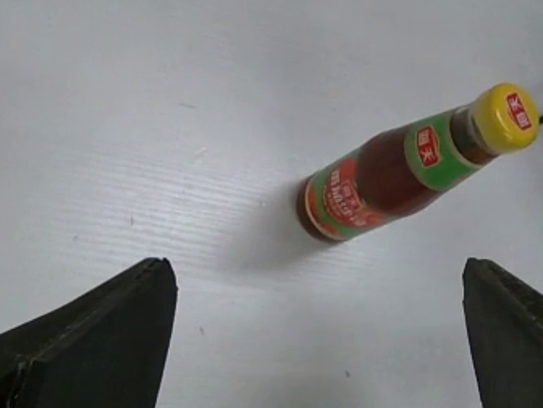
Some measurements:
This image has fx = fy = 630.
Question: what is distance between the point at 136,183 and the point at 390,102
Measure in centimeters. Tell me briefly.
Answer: Roughly 21.9 cm.

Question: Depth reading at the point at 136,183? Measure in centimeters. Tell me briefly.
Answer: Somewhere near 40.6 cm.

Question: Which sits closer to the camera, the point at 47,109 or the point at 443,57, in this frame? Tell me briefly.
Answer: Looks like the point at 47,109.

